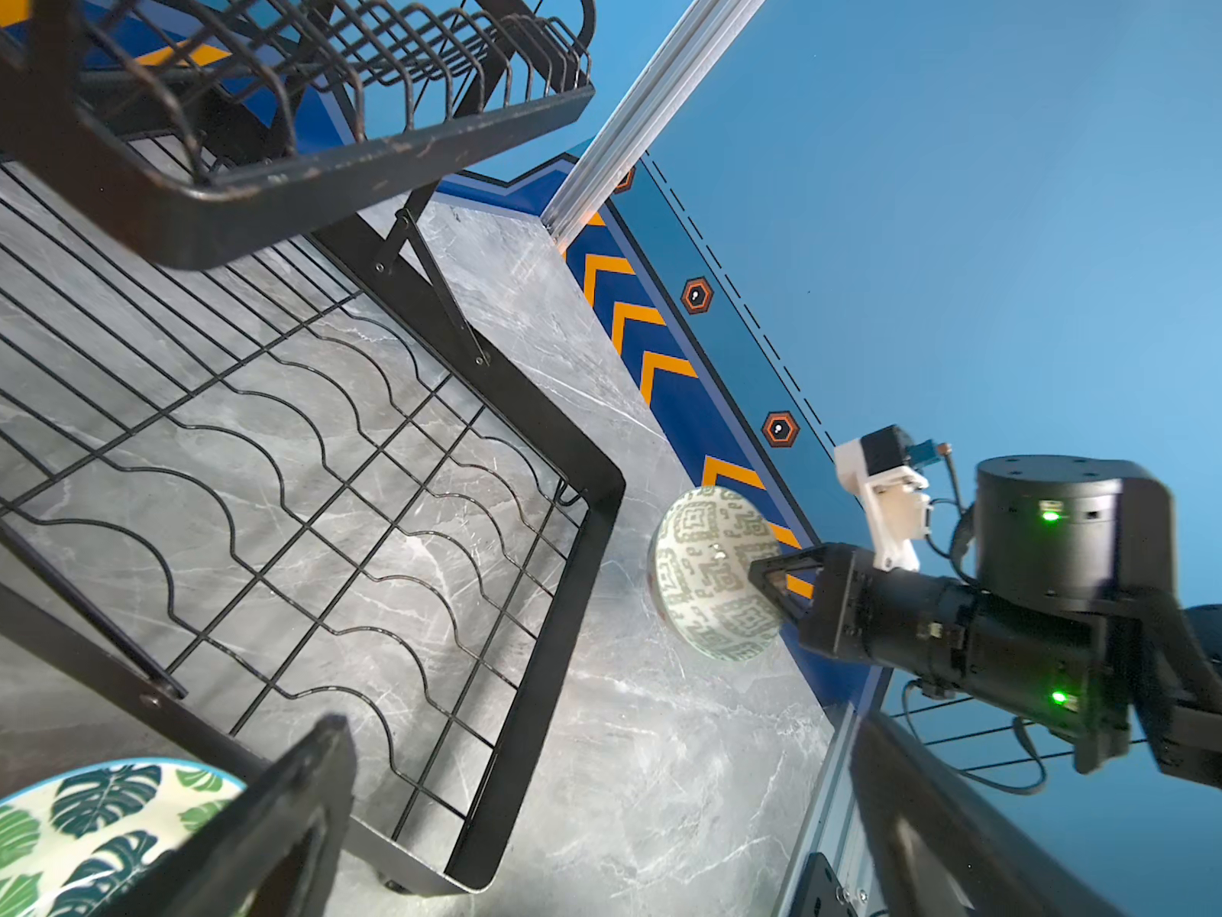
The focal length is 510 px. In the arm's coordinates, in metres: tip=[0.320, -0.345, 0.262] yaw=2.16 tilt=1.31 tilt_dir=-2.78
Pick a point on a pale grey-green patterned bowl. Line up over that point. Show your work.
Pale grey-green patterned bowl: pixel (53, 851)
Going straight down, the gripper lands at: (253, 871)
Error right in the picture ~ -0.070 m
Error up in the picture ~ -0.002 m
Picture right, in the arm's axes = (cos(yaw), sin(yaw)) = (cos(2.16), sin(2.16)) = (-0.556, 0.831)
Picture up, in the arm's axes = (-sin(yaw), cos(yaw)) = (-0.831, -0.556)
Move = error right * picture right + error up * picture up = -0.070 * (-0.556, 0.831) + (-0.002) * (-0.831, -0.556) = (0.041, -0.057) m
Target = tip + move = (0.320, -0.345) + (0.041, -0.057) = (0.361, -0.402) m
Distance to move = sqrt(0.041**2 + (-0.057)**2) = 0.070 m
Lined up to begin with (within 0.02 m)? 0.070 >= 0.02, so no
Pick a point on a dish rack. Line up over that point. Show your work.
Dish rack: pixel (237, 482)
Going straight down, the gripper lands at: (253, 871)
Error right in the picture ~ -0.082 m
Error up in the picture ~ 0.160 m
Picture right, in the arm's axes = (cos(yaw), sin(yaw)) = (cos(2.16), sin(2.16)) = (-0.556, 0.831)
Picture up, in the arm's axes = (-sin(yaw), cos(yaw)) = (-0.831, -0.556)
Move = error right * picture right + error up * picture up = -0.082 * (-0.556, 0.831) + 0.160 * (-0.831, -0.556) = (-0.087, -0.157) m
Target = tip + move = (0.320, -0.345) + (-0.087, -0.157) = (0.233, -0.502) m
Distance to move = sqrt((-0.087)**2 + (-0.157)**2) = 0.179 m
Lined up to begin with (within 0.02 m)? 0.179 >= 0.02, so no
